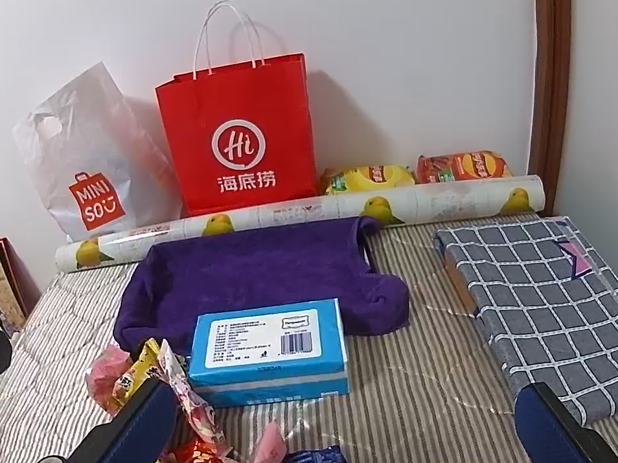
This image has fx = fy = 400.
The estimated depth of the pink packet at (271, 449) from the camera is 30.5 cm.
The blue box is approximately 10.0 cm in width.
Going straight from the blue box at (286, 352) to the grey checked cloth at (559, 317) covers 31.6 cm.
